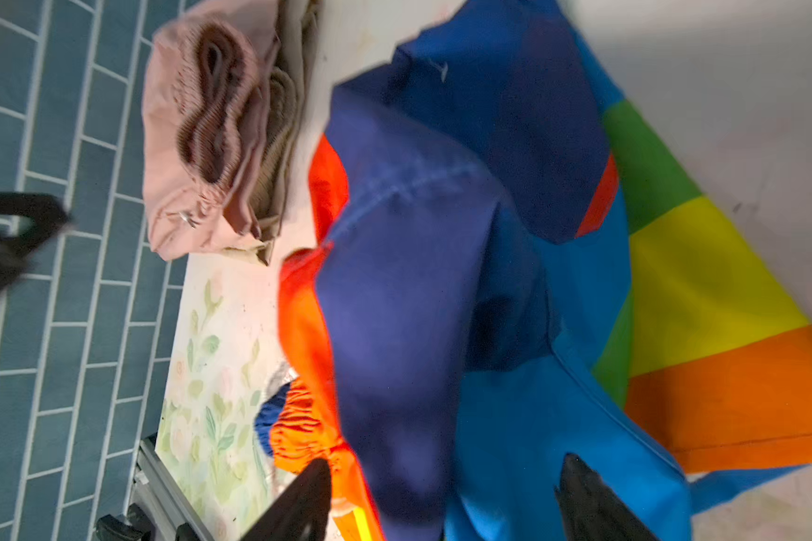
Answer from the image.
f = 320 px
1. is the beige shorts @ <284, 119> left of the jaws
yes
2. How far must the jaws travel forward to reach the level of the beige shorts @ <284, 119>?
34.7 centimeters
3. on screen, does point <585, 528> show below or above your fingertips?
below
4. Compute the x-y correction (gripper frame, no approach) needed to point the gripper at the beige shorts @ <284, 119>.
left 17.4 centimeters, up 8.7 centimeters
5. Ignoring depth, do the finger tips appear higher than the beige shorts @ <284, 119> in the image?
no
